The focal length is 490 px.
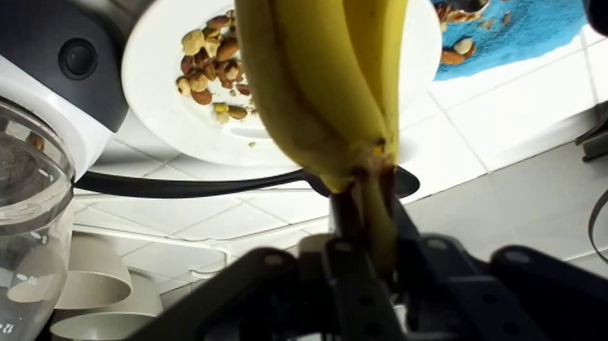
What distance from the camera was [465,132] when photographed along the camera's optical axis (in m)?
0.461

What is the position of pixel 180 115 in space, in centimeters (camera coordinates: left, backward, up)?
(9.1, -35.4, 4.0)

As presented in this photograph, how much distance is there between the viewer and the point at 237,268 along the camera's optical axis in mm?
116

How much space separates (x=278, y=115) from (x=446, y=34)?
0.776 feet

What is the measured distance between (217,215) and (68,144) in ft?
0.855

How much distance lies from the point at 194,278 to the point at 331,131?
0.645 meters

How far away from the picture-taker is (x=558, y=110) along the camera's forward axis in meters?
0.452

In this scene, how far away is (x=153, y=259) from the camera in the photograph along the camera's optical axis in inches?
25.41

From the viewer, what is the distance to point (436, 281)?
112 mm

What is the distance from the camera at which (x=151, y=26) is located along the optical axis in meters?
0.273

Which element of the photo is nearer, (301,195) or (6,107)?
(6,107)

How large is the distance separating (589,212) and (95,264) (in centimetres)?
50.5

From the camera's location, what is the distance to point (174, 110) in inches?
13.64

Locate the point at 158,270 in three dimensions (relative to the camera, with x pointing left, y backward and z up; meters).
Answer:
(0.206, -0.684, -0.142)

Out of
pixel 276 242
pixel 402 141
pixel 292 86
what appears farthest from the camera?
pixel 276 242

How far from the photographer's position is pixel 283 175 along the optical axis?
17.71 inches

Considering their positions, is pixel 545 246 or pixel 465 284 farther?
pixel 545 246

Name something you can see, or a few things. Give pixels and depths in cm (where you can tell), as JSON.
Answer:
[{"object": "white plate", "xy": [154, 99], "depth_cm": 33.0}, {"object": "yellow bananas", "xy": [314, 49], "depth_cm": 13.4}, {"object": "glass carafe", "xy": [0, 221]}, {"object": "black spoon", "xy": [187, 187], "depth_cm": 42.4}]
